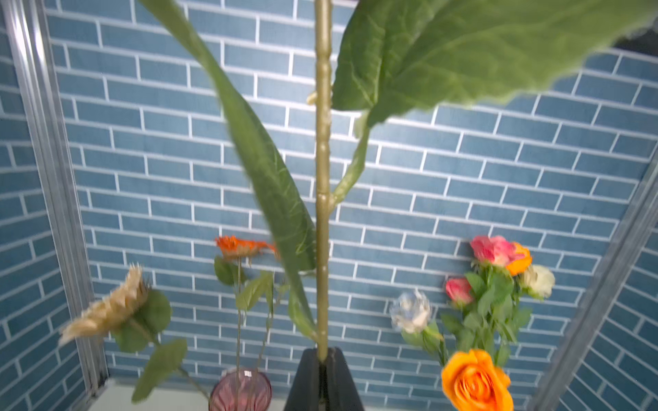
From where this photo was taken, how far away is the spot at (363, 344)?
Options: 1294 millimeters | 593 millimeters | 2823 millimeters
593 millimeters

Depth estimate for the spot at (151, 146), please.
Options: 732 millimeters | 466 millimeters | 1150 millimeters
466 millimeters

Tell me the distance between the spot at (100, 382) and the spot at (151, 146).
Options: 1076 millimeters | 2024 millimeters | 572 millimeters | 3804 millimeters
572 millimeters

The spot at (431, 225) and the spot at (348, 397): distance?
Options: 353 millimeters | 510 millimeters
510 millimeters

